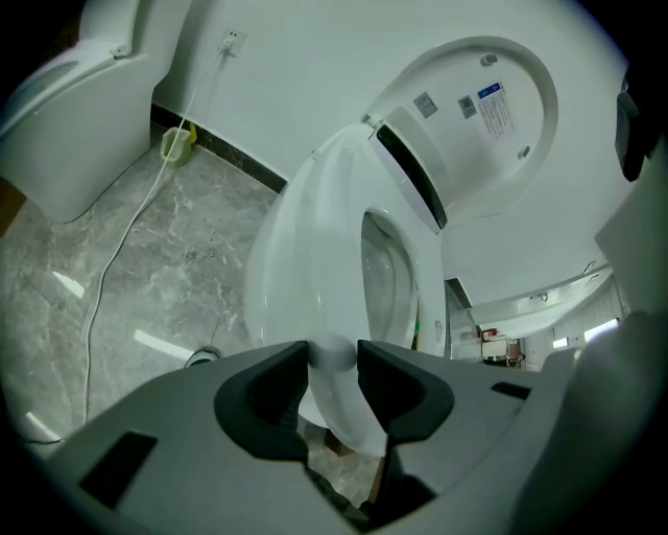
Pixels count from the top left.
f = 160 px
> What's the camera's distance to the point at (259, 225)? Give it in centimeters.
~59.3cm
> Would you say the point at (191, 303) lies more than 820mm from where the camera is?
No
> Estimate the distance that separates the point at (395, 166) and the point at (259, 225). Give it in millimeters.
~529mm
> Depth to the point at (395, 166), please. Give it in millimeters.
~275mm
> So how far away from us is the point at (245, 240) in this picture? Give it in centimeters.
~54.3cm
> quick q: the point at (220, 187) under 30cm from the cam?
No
